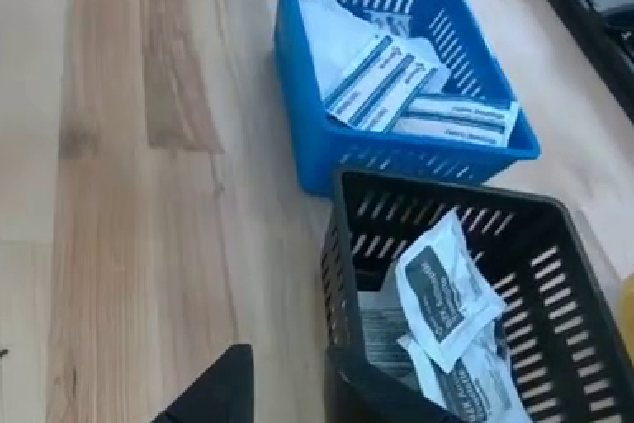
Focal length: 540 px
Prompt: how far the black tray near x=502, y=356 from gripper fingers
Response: My estimate: 0.161 m.

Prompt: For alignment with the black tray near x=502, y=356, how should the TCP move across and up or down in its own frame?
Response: It's 0.103 m right and 0.058 m down.

